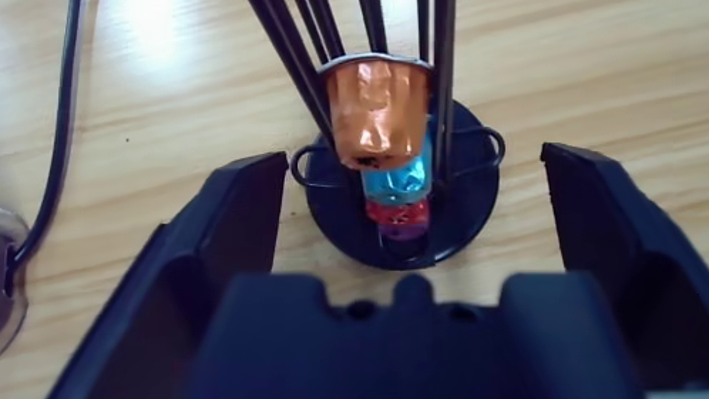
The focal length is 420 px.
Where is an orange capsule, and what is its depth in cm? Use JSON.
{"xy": [376, 90], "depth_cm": 10.7}
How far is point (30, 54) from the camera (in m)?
0.289
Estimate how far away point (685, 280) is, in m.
0.072
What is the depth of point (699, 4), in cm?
28.6
